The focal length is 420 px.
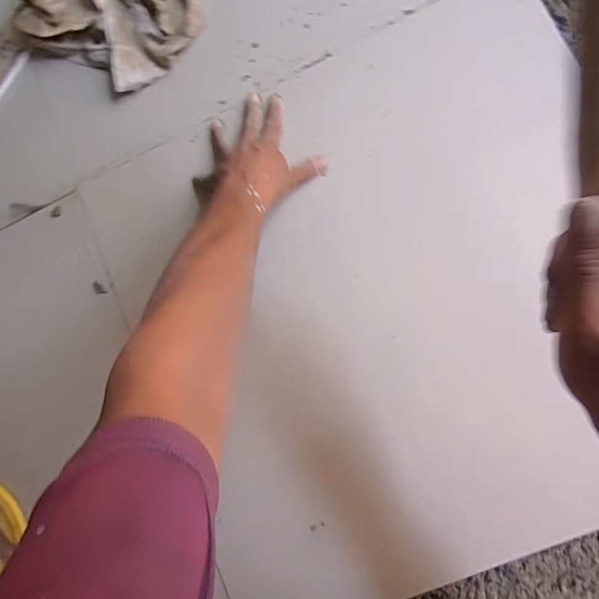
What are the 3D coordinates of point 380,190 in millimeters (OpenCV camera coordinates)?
(98, -130, 504)

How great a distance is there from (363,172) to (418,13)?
7.93 inches

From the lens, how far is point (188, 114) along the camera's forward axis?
54.6 cm

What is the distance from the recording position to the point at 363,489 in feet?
1.663

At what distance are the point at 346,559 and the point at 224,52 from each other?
63.4 cm

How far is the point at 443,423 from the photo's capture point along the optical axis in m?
0.506

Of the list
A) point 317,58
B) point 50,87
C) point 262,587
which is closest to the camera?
point 262,587

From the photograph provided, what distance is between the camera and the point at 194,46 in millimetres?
553

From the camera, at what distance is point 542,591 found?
0.452 meters

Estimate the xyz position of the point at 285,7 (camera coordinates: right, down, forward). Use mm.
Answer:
(-16, -365, 534)

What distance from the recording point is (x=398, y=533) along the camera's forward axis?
0.492 metres

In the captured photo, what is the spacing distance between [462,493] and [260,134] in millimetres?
484

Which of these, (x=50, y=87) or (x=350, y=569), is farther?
(x=50, y=87)

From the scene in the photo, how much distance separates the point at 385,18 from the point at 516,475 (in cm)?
56.0

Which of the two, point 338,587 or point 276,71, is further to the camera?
point 276,71

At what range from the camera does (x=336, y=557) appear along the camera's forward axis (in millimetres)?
488

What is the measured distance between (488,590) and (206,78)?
27.33 inches

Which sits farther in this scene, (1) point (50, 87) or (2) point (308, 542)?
(1) point (50, 87)

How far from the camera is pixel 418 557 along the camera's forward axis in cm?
48.1

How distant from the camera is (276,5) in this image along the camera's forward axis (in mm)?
536

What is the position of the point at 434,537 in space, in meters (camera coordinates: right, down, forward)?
(0.158, 0.277, 0.484)

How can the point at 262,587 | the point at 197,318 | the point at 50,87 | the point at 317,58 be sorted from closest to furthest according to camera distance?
the point at 197,318 < the point at 262,587 < the point at 317,58 < the point at 50,87

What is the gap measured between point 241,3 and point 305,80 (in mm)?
135
